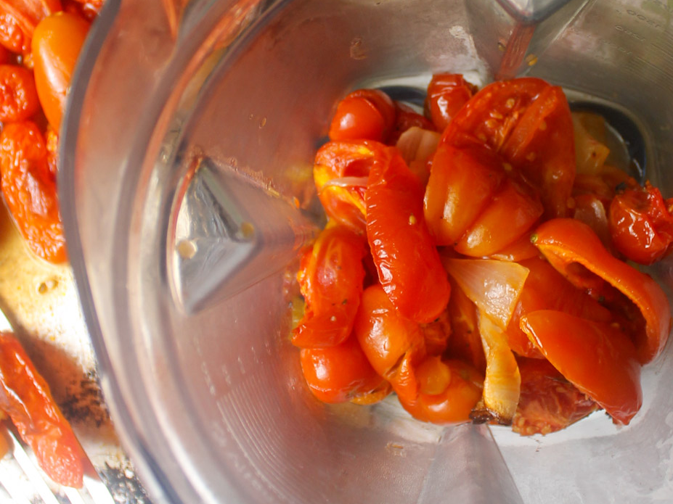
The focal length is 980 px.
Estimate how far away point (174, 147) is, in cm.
30.6
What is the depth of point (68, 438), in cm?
43.1
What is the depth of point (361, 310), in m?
0.334
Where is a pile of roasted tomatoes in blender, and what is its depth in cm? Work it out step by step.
Position in the image: (483, 262)
Edge pixels: (323, 230), (668, 304)
Apparent size = sqrt((668 - 323)**2 + (304 - 230)**2) = 353 px
Physical size ~ 12.2 cm
Depth = focal length * physical size / apparent size = 980 * 12.2 / 353 = 33.9 cm
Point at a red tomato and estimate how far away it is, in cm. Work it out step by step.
Position in the image: (404, 242)
Edge pixels: (377, 143), (425, 322)
Apparent size = sqrt((425 - 377)**2 + (322 - 143)**2) = 185 px
Physical size ~ 6.1 cm
Depth = focal length * physical size / apparent size = 980 * 6.1 / 185 = 32.3 cm
